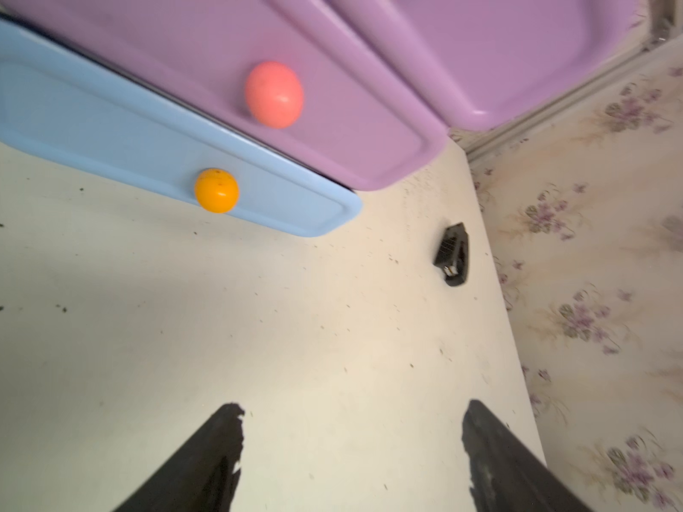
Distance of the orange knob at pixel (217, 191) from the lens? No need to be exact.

0.16 m

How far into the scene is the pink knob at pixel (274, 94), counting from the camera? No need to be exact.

0.10 m

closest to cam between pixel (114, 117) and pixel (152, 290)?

pixel (114, 117)

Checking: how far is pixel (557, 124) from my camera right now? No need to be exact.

0.62 m

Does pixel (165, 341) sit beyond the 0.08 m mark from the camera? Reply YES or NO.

YES

